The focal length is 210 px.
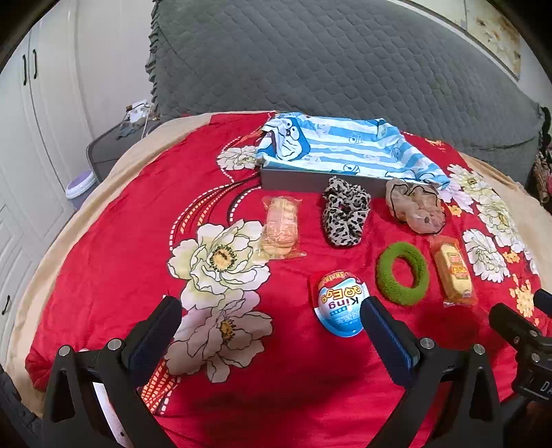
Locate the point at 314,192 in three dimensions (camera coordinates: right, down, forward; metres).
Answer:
(0.056, -0.060, 0.290)

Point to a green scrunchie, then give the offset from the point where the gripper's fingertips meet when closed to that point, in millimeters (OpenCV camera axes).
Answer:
(402, 274), offset (142, 8, 73)

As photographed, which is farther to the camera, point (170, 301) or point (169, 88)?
point (169, 88)

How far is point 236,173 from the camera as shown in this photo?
0.300 metres

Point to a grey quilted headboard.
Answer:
[328,62]

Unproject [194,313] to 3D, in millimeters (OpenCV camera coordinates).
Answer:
(-73, 71, 177)

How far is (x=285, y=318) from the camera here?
6.94 inches

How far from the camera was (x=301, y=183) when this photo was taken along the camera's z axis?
11.10 inches

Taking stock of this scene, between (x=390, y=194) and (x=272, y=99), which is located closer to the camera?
(x=390, y=194)

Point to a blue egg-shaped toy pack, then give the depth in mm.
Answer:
[340, 303], 161 mm

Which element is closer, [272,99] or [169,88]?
[169,88]

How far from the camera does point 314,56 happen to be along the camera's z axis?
1.665 ft

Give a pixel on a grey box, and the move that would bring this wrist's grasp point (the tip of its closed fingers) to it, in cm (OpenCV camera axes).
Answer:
[293, 179], offset (2.6, -11.0, 14.7)

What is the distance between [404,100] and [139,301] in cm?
87.7

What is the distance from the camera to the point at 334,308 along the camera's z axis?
161 mm

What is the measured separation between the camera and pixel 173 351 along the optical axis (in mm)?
151

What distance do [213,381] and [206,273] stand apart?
106mm

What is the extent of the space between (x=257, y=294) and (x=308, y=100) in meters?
0.704

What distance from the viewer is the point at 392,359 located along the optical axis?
0.215 ft

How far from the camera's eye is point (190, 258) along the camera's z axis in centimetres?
21.5

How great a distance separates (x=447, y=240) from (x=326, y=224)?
0.608 ft

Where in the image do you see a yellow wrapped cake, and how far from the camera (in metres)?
(454, 274), 0.179 metres

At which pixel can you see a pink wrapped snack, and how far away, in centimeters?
(280, 227), 21.9 centimeters
